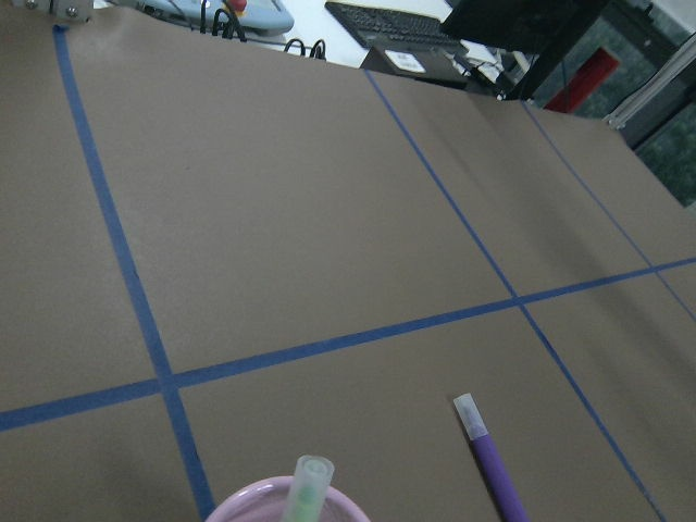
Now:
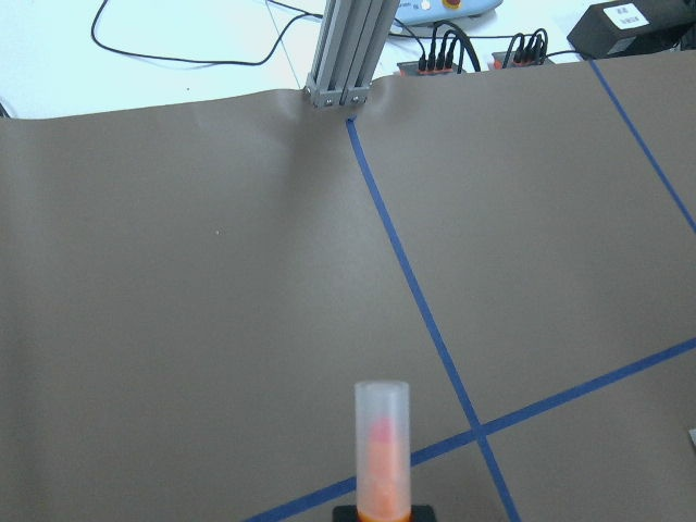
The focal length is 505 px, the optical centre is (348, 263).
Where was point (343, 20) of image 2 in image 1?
out of view
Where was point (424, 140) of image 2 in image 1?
[161, 74]
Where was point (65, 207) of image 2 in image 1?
out of view
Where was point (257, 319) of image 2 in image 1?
out of view
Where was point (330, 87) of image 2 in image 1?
out of view
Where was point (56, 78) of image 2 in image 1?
out of view
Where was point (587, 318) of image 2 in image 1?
[339, 273]
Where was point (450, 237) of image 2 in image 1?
[174, 166]
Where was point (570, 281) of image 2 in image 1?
[322, 235]
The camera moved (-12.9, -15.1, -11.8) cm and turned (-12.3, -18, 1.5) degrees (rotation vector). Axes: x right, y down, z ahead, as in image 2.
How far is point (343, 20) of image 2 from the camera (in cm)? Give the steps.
In image 1: out of view, so can't triangulate
Depth ≈ 45.5 cm
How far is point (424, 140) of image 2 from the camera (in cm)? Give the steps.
In image 1: (161, 74)
Lens distortion: small
Without the rotation = (161, 74) rotated by (12.3, 18, -1.5) degrees = (311, -41)
Parallax in y = -41 - 140 = -181 px
Pixels from centre = -41 - 263 = -304 px
Depth = (focal length · move down - pixels from centre · move ahead) / parallax = (505 · (-15.1) - (-304) · (-11.8)) / (-181) = (-7625.5 - 3587.2) / (-181) = -11212.7 / (-181) = 61.9 cm
